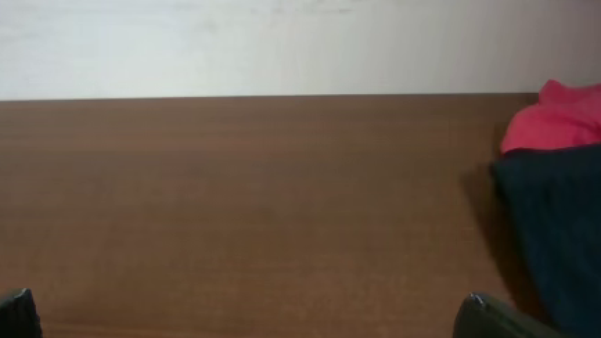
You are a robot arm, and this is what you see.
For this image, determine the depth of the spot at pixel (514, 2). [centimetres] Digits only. 59.5
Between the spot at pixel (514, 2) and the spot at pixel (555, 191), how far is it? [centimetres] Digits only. 30.5
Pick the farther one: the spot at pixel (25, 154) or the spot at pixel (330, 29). spot at pixel (330, 29)
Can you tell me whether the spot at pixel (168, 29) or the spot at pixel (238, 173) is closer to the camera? spot at pixel (238, 173)
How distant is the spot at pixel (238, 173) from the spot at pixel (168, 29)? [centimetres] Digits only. 25.2
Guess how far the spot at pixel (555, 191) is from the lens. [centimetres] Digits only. 40.5
